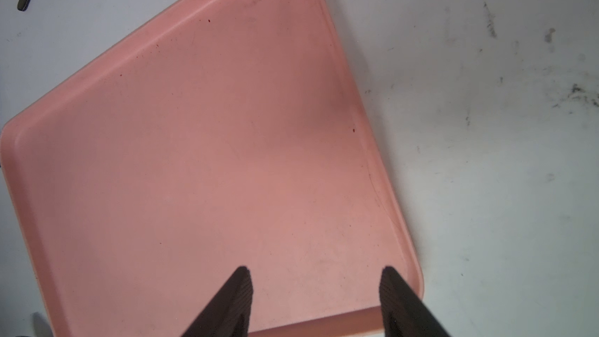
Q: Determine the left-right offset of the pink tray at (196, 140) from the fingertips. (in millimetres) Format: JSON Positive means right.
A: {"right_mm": -105}
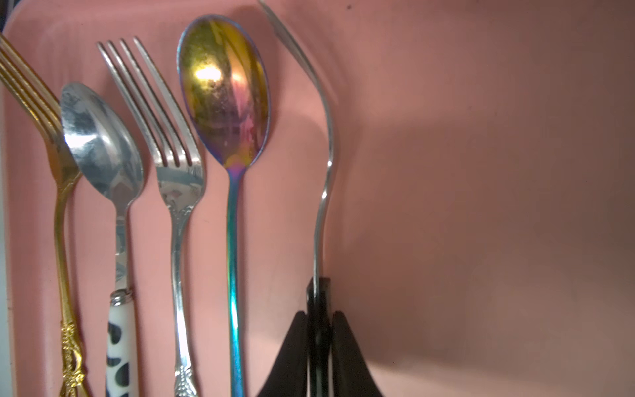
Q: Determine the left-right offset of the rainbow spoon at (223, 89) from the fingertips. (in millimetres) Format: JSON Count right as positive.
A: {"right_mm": -37}
